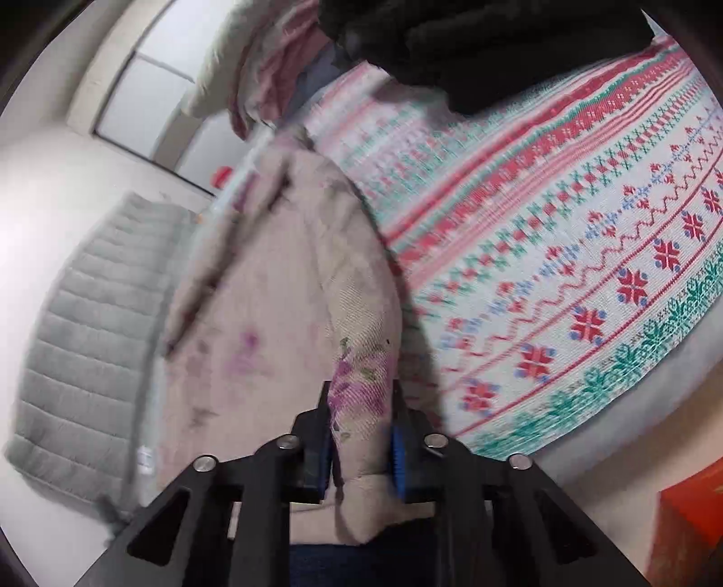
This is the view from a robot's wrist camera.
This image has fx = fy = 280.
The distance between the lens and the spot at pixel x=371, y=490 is 3.0 in.
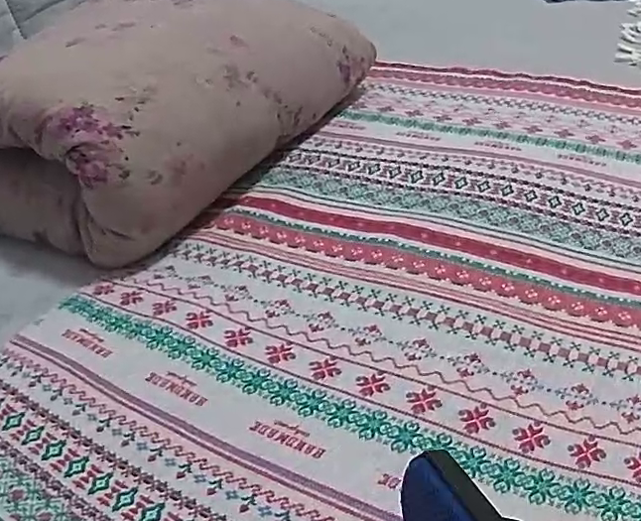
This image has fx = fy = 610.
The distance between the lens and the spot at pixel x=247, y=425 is 11.2 in.
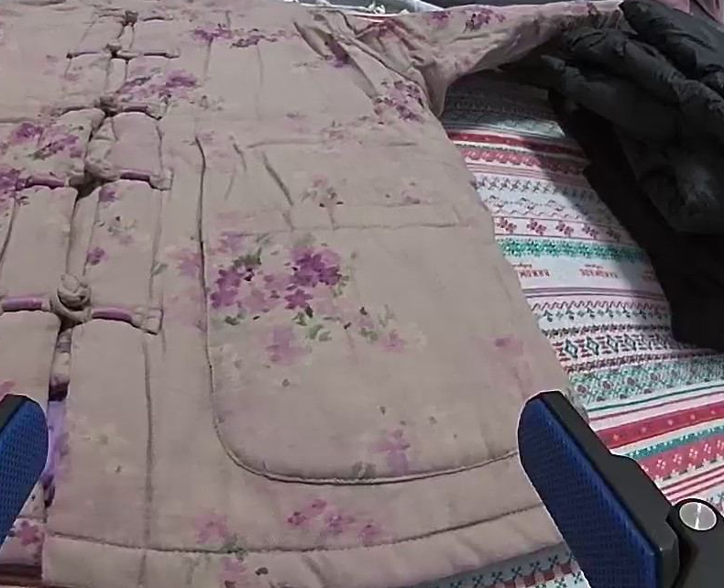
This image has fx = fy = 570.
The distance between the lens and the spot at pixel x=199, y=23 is 21.9 in.
